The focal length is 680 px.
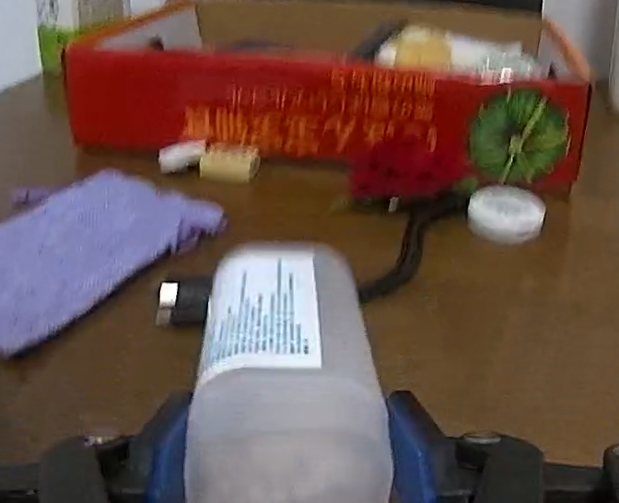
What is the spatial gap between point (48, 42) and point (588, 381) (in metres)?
0.584

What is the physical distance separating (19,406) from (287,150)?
23.4 centimetres

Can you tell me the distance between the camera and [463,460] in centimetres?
10.0

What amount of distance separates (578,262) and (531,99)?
0.316 ft

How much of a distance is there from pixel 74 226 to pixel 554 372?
23.5 cm

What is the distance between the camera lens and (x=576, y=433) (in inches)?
8.44

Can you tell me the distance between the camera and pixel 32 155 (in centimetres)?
43.6

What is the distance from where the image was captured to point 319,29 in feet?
1.922

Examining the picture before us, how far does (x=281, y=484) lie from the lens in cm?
10.2

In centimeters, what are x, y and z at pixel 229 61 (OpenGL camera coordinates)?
(-4.6, 11.0, -38.4)

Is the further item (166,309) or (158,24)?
(158,24)

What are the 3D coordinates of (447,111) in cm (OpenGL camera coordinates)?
(7.6, 7.7, -36.9)

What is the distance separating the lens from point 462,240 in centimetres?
33.2

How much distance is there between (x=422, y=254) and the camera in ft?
1.054

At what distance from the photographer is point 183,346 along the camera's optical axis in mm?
257

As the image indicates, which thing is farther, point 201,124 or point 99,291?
point 201,124

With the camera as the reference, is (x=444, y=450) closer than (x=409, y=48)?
Yes
